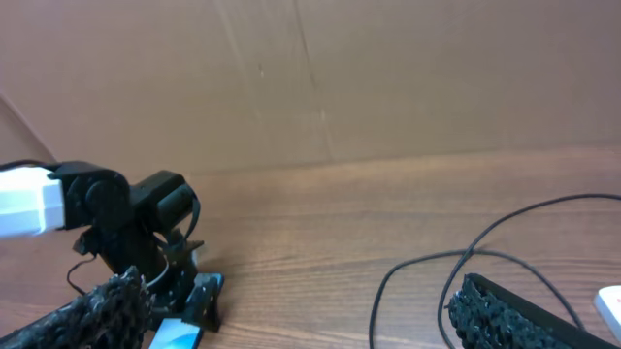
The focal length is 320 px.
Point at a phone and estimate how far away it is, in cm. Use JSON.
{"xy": [178, 334], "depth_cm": 44.1}
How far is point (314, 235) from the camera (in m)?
0.565
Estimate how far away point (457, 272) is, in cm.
44.0
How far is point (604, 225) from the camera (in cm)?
44.0
